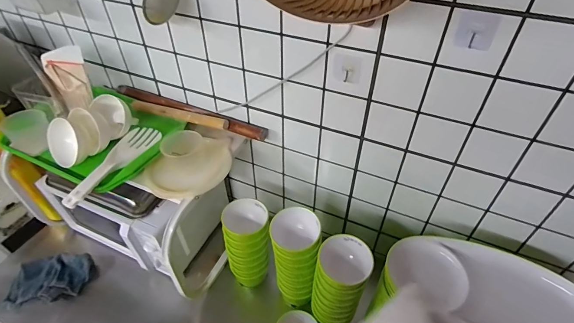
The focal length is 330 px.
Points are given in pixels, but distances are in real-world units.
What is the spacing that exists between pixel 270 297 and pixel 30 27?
118.6cm

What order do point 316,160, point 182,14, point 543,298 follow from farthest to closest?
point 316,160
point 182,14
point 543,298

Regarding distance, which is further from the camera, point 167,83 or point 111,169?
point 167,83

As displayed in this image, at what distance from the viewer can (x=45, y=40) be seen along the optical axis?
3.636ft

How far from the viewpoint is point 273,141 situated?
0.880m

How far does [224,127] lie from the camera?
0.849 meters

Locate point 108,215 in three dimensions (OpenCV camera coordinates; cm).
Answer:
(-44.7, 13.5, 82.9)

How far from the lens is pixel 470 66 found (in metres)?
0.552

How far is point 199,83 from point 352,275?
2.036 ft

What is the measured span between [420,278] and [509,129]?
328mm

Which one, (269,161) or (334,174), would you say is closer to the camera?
(269,161)

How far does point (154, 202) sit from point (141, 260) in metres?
0.193

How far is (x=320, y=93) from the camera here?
0.723m

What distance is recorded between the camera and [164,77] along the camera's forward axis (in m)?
0.946

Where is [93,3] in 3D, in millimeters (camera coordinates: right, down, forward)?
(-517, -423, 883)

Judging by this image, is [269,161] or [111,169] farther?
[269,161]

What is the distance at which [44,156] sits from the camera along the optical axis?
2.791 feet

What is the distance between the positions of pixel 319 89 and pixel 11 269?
43.55 inches

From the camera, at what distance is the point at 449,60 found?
1.828ft

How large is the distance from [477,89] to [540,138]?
0.489 feet

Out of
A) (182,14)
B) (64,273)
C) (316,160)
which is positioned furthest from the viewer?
(64,273)

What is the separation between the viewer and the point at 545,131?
0.572m

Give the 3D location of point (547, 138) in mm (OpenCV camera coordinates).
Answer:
(471, -42, 578)
